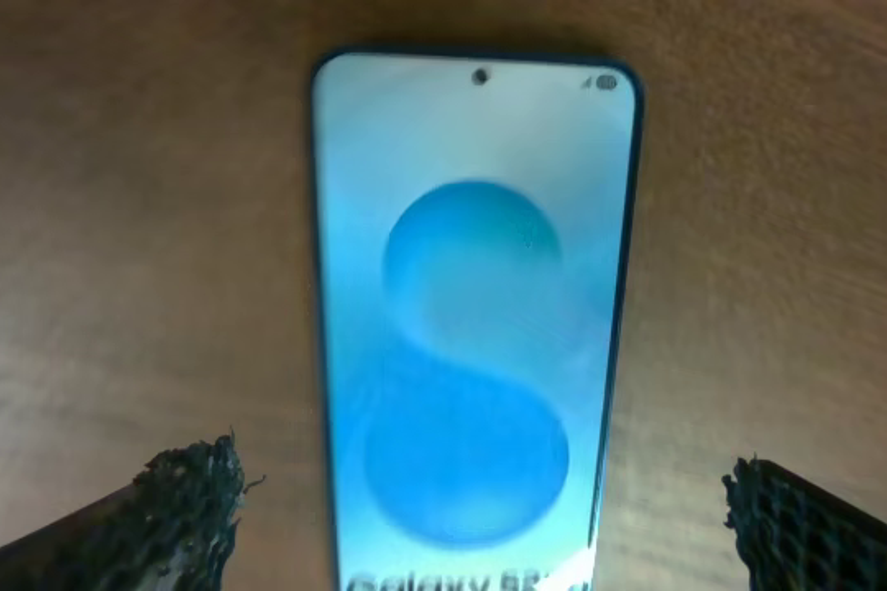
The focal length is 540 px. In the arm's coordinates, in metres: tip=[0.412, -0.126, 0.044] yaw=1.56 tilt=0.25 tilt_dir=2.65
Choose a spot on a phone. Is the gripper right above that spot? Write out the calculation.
Phone: at (473, 146)
Spot straight below the gripper: (471, 383)
Offset right in the image ≈ 0.000 m
Offset up in the image ≈ 0.060 m
Image right, in the arm's axes = (cos(yaw), sin(yaw)) = (cos(1.56), sin(1.56)) = (0.011, 1.000)
Image up, in the arm's axes = (-sin(yaw), cos(yaw)) = (-1.000, 0.011)
Move = offset right · image right + offset up · image up = 0.000 · (0.011, 1.000) + 0.060 · (-1.000, 0.011) = (-0.060, 0.001) m
New position = tip + move = (0.412, -0.126) + (-0.060, 0.001) = (0.352, -0.125) m
Distance to move = √((-0.060)² + 0.001²) = 0.060 m
Lined up (within 0.02 m)? 0.060 ≥ 0.02, so no
